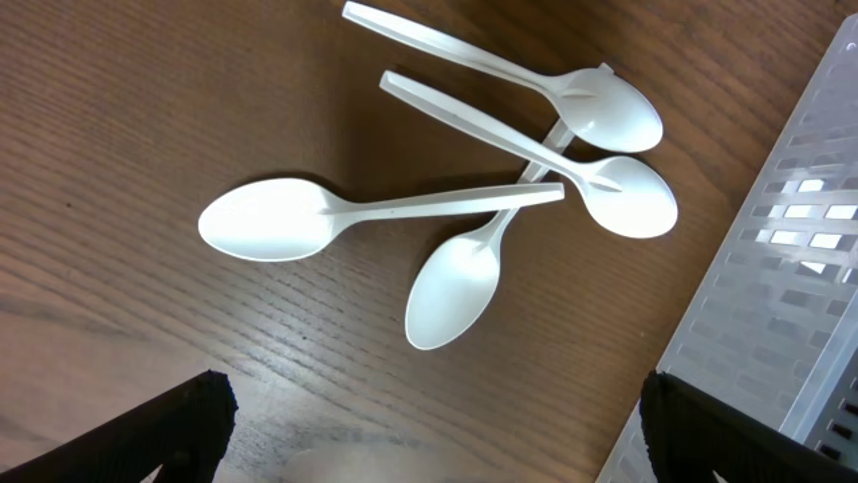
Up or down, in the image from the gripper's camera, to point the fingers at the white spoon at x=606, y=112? up
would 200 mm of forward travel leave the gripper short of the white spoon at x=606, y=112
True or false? false
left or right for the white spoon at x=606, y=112 right
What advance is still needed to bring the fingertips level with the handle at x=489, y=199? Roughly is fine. 125 mm
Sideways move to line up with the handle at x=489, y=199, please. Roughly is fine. 28 mm to the right
